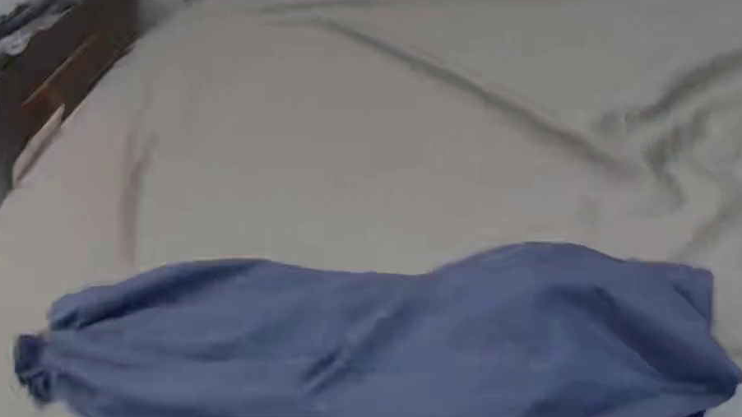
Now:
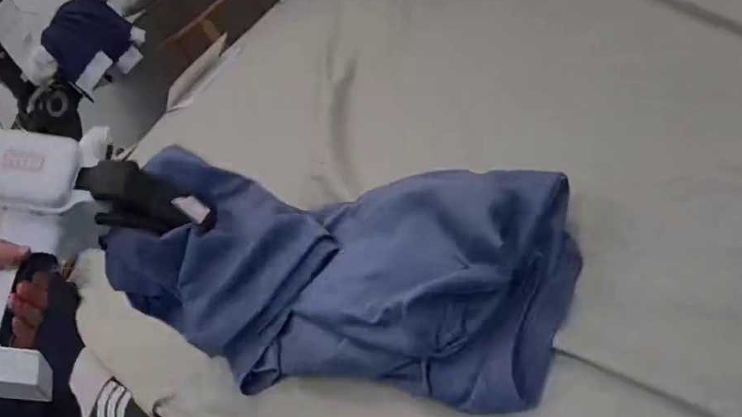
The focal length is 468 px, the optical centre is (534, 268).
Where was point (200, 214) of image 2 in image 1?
moved
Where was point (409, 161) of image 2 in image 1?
[172, 242]
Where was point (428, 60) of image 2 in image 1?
[203, 138]
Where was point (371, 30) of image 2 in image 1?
[171, 104]
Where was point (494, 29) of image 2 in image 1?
[258, 101]
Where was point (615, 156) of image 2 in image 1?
[312, 225]
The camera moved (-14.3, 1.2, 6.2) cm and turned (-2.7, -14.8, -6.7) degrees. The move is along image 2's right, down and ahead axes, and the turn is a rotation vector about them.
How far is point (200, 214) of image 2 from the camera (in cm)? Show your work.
Match in image 1: it moved, so can't triangulate
Estimated depth ≈ 29.2 cm
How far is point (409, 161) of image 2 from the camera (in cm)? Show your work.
Match in image 1: (172, 242)
Lens distortion: too large to triangulate
Estimated depth ≈ 41.1 cm
